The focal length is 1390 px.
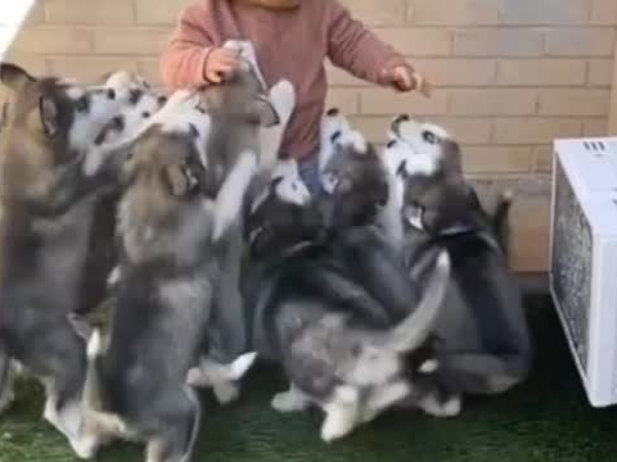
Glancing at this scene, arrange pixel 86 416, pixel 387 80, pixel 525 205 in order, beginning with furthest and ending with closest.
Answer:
pixel 525 205
pixel 387 80
pixel 86 416

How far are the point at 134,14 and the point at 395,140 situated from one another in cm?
66

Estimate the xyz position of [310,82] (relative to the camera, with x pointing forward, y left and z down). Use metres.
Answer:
(1.73, 0.00, -0.18)

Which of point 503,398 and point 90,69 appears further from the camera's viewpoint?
point 90,69

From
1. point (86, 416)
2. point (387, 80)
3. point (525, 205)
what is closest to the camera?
point (86, 416)

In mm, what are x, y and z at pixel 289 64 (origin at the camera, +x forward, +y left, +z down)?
(1716, 23, -206)

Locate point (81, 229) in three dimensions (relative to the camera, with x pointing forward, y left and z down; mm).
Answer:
(1496, 245, -2)

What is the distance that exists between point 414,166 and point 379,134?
1.84ft

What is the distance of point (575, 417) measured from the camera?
61.7 inches

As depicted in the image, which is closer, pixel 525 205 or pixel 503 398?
pixel 503 398

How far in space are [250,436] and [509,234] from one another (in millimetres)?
469

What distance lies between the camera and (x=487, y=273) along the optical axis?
61.9 inches

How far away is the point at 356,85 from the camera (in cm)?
213

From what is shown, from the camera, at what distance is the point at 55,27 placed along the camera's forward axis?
2.11m

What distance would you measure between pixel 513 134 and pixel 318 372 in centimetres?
83

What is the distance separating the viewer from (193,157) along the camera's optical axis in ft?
4.76

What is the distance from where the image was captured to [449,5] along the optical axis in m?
2.12

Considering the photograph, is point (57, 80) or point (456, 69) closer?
point (57, 80)

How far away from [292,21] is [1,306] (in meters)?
0.52

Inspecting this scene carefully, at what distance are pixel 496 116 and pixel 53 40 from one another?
2.29 feet

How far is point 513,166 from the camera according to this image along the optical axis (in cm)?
220

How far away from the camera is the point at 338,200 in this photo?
62.5 inches

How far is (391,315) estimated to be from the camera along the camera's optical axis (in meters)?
1.51
